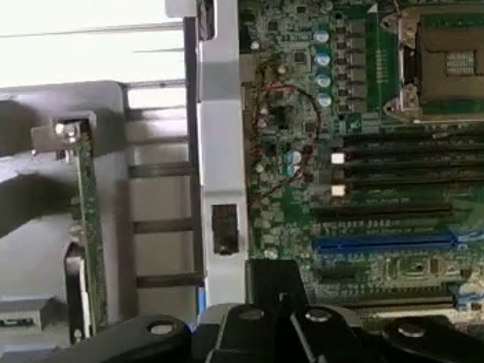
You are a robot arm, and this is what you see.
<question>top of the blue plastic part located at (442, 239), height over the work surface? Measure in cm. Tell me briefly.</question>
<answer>It reaches 2.1cm.</answer>
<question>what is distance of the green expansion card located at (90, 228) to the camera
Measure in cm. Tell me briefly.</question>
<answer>That's 30.8cm.</answer>
